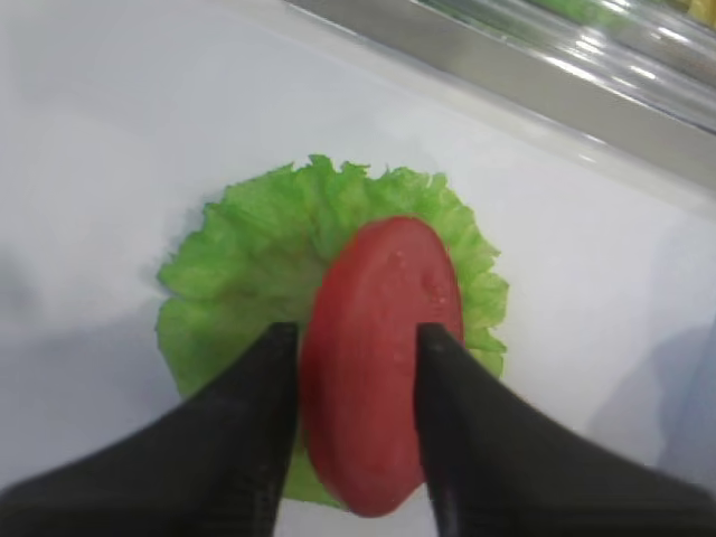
### Please report the left/right offset of the frilly green lettuce leaf at (236,281) from the gripper. In cm, please.
Left by 4cm.

### How far does the hand have to reach forward to get level with the frilly green lettuce leaf at (236,281)? In cm, please.
Approximately 6cm.

